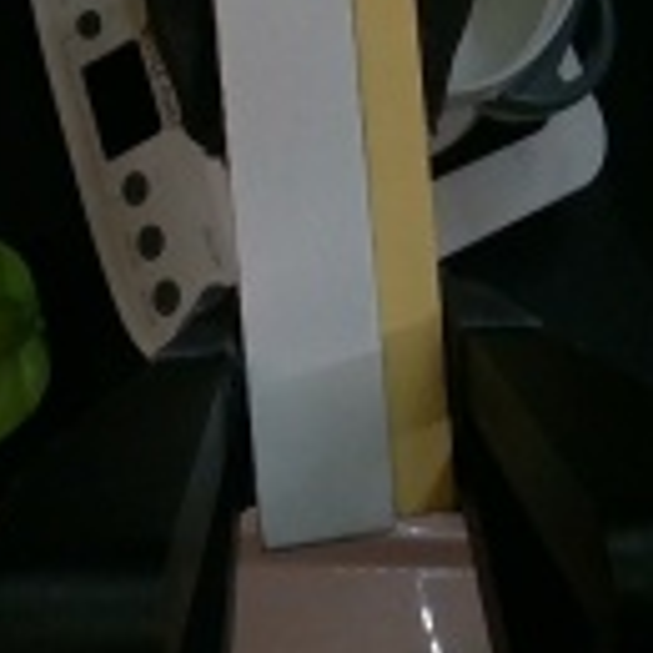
What depth does the camera see pixel (374, 308) at? No need to be exact.
Answer:
119 millimetres
What's the z-distance of pixel (514, 364) from the camera? No need to be exact.
Answer:
106 millimetres
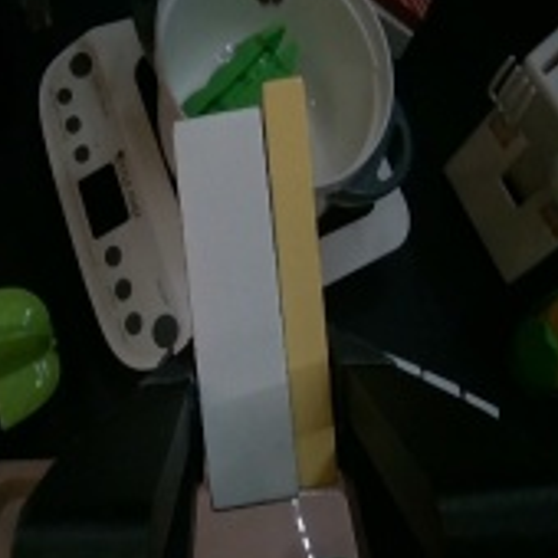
What depth does the camera see pixel (14, 497) at? No need to be exact.
Answer:
226 millimetres
What's the z-distance of pixel (536, 395) from the camera? No need to be exact.
Answer:
308 millimetres
